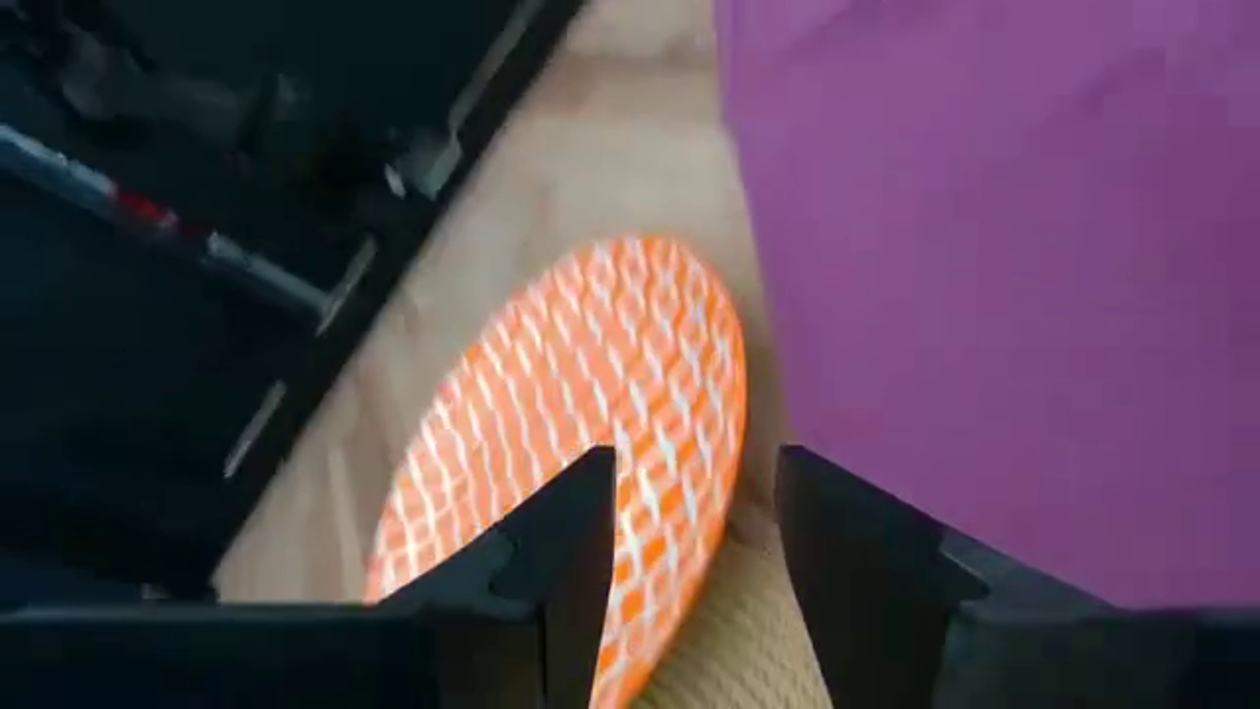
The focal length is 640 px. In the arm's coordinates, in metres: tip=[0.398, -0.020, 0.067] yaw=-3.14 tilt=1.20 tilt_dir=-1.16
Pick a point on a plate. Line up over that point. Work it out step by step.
Plate: pixel (571, 434)
Going straight down, the gripper lands at: (894, 570)
Offset right in the image ≈ -0.116 m
Offset up in the image ≈ 0.083 m
Image right, in the arm's axes = (cos(yaw), sin(yaw)) = (cos(-3.14), sin(-3.14)) = (-1.000, -0.002)
Image up, in the arm's axes = (-sin(yaw), cos(yaw)) = (0.002, -1.000)
Move = offset right * image right + offset up * image up = -0.116 * (-1.000, -0.002) + 0.083 * (0.002, -1.000) = (0.116, -0.083) m
New position = tip + move = (0.398, -0.020) + (0.116, -0.083) = (0.514, -0.103) m
Length of the move = sqrt(0.116^2 + (-0.083)^2) = 0.143 m
Lined up before the move (within 0.02 m)? 0.143 >= 0.02, so no
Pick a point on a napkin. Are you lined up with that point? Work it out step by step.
Napkin: pixel (985, 276)
Going straight down, the gripper lands at: (894, 570)
Offset right in the image ≈ 0.043 m
Offset up in the image ≈ 0.067 m
Image right, in the arm's axes = (cos(yaw), sin(yaw)) = (cos(-3.14), sin(-3.14)) = (-1.000, -0.002)
Image up, in the arm's axes = (-sin(yaw), cos(yaw)) = (0.002, -1.000)
Move = offset right * image right + offset up * image up = 0.043 * (-1.000, -0.002) + 0.067 * (0.002, -1.000) = (-0.043, -0.067) m
New position = tip + move = (0.398, -0.020) + (-0.043, -0.067) = (0.355, -0.087) m
Length of the move = sqrt((-0.043)^2 + (-0.067)^2) = 0.080 m
Lined up (within 0.02 m)? 0.080 >= 0.02, so no
